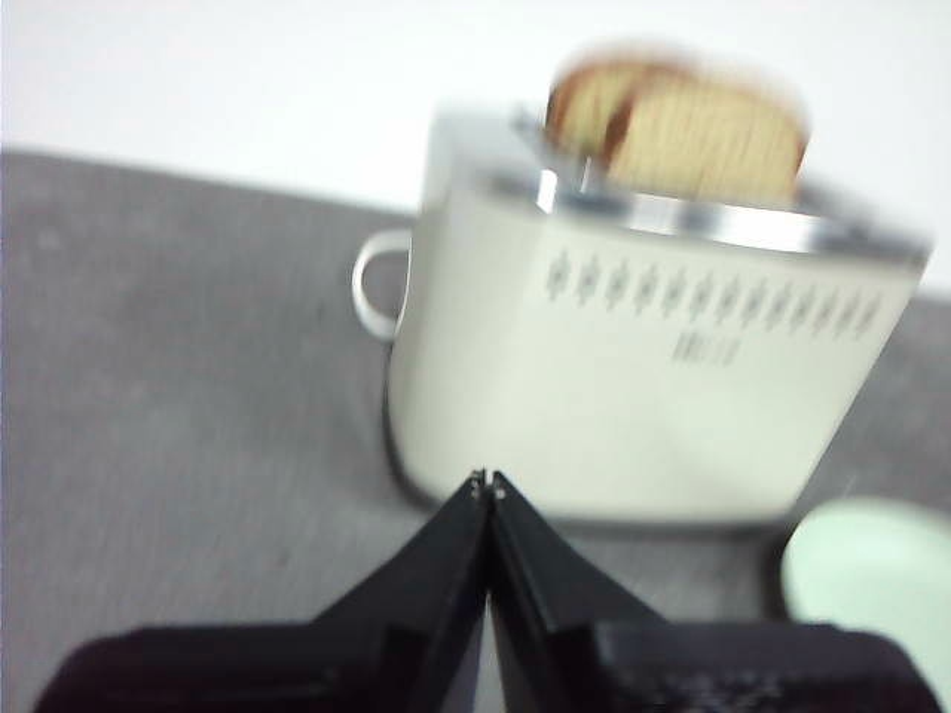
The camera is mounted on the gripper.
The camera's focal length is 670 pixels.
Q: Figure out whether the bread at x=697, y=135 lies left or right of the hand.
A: Right.
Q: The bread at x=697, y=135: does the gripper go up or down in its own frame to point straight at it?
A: Up.
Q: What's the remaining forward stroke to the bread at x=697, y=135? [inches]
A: 8.6 inches.
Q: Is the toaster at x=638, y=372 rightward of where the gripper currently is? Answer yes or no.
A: Yes.
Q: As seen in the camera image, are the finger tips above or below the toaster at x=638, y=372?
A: Below.
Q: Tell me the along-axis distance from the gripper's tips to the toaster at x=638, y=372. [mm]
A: 177 millimeters.
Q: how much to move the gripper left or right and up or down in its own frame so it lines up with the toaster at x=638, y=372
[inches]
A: Right: 2.8 inches; down: 1.8 inches.
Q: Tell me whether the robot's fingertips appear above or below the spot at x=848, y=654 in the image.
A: Above.
